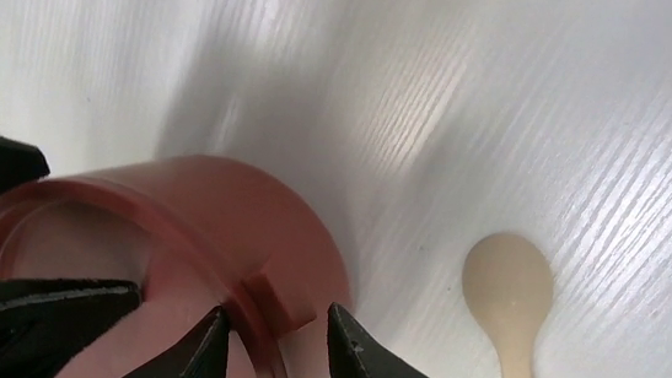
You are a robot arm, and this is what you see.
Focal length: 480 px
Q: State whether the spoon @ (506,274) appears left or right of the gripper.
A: Right.
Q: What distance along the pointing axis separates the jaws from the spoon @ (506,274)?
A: 3.7 centimeters.
